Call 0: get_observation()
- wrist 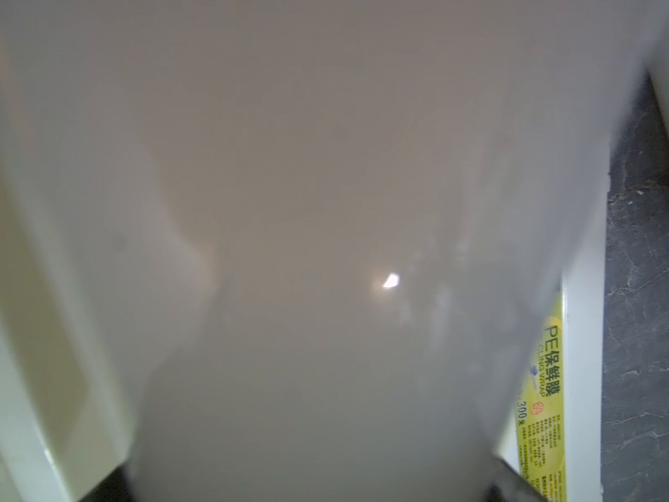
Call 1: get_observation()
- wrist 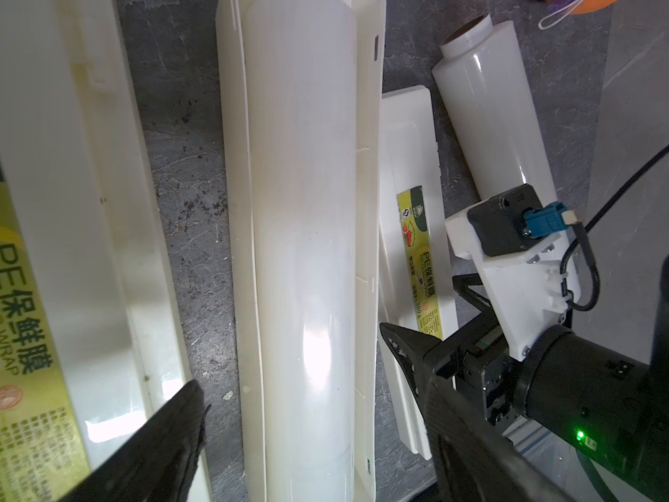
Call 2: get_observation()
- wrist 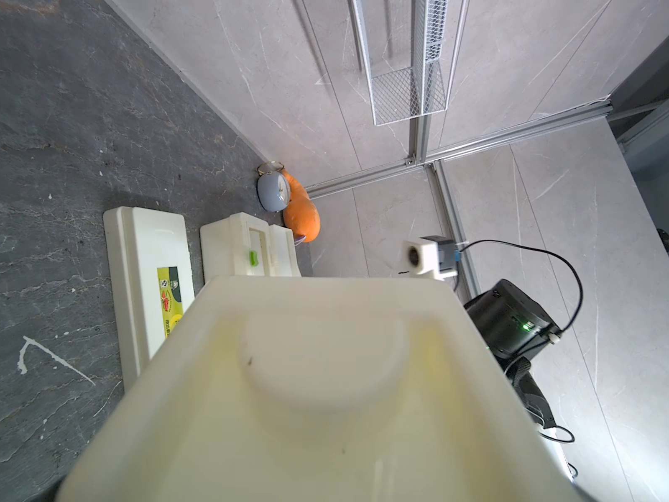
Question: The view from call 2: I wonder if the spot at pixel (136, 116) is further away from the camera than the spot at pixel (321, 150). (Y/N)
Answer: N

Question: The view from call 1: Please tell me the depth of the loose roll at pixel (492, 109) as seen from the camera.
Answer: From where the picture was taken, the loose roll at pixel (492, 109) is about 25.1 cm away.

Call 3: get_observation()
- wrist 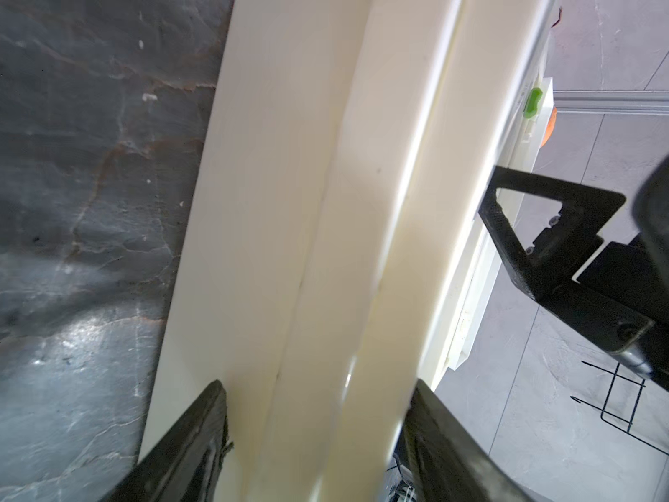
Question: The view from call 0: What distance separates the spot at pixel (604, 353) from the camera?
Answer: The spot at pixel (604, 353) is at a depth of 20.7 cm.

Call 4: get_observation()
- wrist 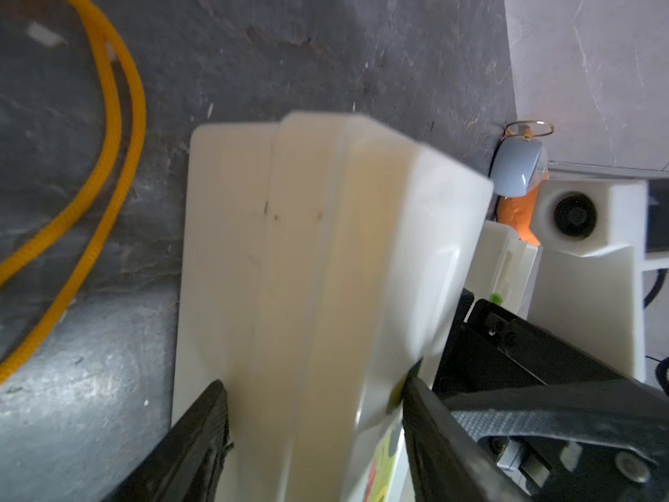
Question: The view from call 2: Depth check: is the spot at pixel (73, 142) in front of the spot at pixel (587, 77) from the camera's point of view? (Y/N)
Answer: Y

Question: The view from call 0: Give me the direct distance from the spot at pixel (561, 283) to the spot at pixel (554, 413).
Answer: The 3D distance between the spot at pixel (561, 283) and the spot at pixel (554, 413) comes to 7.5 cm.

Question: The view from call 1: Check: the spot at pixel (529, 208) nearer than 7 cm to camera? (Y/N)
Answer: N

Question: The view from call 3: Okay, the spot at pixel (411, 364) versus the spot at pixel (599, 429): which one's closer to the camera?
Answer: Between the spot at pixel (411, 364) and the spot at pixel (599, 429), the one more in the foreground is the spot at pixel (411, 364).

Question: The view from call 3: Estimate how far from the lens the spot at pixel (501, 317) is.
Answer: The spot at pixel (501, 317) is at a depth of 75.8 cm.

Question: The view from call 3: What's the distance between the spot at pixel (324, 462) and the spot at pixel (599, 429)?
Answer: The 3D distance between the spot at pixel (324, 462) and the spot at pixel (599, 429) comes to 84.6 cm.

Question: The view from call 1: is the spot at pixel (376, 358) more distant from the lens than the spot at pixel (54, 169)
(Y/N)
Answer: Y

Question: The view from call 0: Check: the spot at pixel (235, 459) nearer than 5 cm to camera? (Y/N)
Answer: N

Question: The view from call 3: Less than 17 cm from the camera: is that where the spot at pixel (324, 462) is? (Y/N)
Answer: Y

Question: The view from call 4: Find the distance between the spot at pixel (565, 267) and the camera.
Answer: The image puts the spot at pixel (565, 267) at a depth of 14.7 cm.

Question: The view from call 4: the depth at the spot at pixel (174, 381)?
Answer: The range from the camera to the spot at pixel (174, 381) is 11.6 cm.

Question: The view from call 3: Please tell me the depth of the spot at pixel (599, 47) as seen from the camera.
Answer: The z-distance from the camera to the spot at pixel (599, 47) is 58.4 cm.

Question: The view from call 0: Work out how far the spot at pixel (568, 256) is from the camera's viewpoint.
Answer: Along the camera's viewing axis, the spot at pixel (568, 256) is 14.5 cm out.

